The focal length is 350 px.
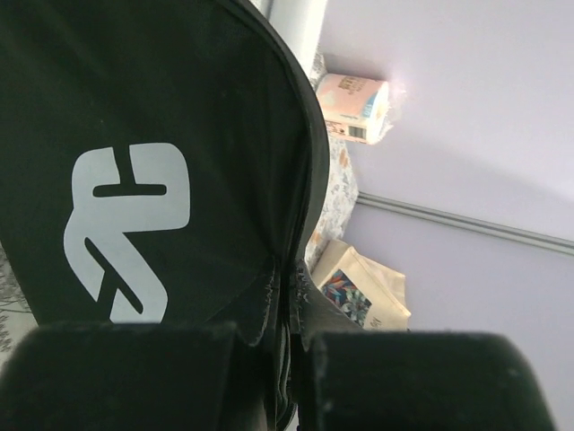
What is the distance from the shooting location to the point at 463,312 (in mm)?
906

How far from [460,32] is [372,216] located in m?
0.661

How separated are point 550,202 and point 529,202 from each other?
0.127 ft

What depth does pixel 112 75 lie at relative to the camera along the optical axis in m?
0.164

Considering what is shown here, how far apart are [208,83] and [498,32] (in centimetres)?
47.2

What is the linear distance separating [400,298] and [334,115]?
0.541m

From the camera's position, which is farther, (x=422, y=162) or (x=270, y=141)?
(x=422, y=162)

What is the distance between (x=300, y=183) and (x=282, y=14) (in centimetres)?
36.0

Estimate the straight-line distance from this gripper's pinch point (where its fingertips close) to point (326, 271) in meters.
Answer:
0.669

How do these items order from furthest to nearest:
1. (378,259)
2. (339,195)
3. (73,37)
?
(378,259), (339,195), (73,37)

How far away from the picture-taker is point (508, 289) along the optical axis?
0.893m

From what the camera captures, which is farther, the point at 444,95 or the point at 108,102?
the point at 444,95

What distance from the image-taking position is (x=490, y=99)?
554 mm

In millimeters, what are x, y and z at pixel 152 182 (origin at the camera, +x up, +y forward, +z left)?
(18, 174, 67)

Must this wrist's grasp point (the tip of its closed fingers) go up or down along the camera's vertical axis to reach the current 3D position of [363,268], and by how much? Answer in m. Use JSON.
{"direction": "down", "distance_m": 0.100}

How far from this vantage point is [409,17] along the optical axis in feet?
1.576

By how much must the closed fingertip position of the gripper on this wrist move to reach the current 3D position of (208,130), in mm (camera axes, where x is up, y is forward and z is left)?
(58, 4, 33)

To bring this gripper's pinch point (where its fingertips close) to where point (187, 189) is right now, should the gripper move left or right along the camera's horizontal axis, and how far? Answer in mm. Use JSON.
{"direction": "left", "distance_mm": 46}

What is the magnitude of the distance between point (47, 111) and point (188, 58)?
3.70 inches

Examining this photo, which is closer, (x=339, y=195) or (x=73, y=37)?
(x=73, y=37)

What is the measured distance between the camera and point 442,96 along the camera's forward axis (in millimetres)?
590

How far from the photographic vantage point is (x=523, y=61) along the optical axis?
1.554 ft

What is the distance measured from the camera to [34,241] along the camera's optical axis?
7.92 inches

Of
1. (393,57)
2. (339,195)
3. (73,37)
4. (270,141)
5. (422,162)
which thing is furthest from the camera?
(339,195)

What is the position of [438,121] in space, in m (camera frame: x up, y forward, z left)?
(0.183, 0.655, -0.282)

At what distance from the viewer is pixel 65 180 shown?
191 mm

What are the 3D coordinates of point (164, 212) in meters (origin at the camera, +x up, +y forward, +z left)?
(0.003, 0.175, 0.062)
